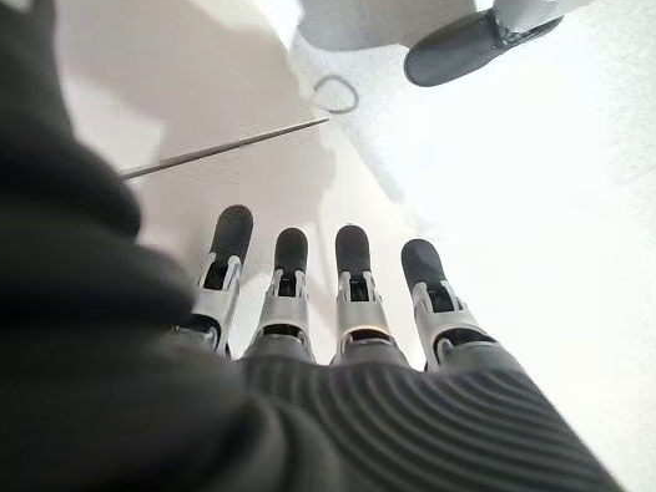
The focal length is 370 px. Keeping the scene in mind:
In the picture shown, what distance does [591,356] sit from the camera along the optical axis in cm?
61.4

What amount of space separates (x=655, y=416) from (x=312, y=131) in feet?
2.293

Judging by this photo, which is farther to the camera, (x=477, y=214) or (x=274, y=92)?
(x=477, y=214)

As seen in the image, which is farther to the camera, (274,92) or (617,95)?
(617,95)

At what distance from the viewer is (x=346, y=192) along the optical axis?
375mm

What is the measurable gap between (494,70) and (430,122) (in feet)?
0.303

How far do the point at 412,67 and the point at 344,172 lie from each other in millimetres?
175

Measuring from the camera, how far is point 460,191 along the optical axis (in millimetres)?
554

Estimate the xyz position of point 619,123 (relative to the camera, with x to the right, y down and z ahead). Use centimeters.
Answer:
(35.4, -15.0, 49.4)

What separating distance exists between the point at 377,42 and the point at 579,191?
1.086 ft

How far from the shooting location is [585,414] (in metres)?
0.644

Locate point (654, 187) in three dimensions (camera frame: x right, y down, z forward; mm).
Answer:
(411, -74, 515)

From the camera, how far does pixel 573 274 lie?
574 millimetres

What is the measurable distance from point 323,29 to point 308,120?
185 millimetres

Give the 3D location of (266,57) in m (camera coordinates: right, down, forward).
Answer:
(-0.063, -0.192, 0.376)

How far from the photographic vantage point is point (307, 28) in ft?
1.652

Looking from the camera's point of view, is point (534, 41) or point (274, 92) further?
point (534, 41)

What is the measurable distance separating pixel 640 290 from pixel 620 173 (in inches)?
6.99

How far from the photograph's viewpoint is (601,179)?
522 mm

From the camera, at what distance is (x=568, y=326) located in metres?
0.603

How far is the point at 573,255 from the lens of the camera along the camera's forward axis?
56.4 centimetres
